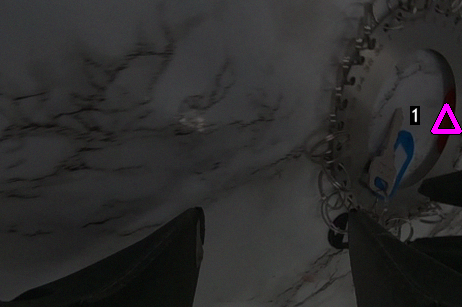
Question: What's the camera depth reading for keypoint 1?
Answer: about 0.278 meters

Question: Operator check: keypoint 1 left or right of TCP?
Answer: right

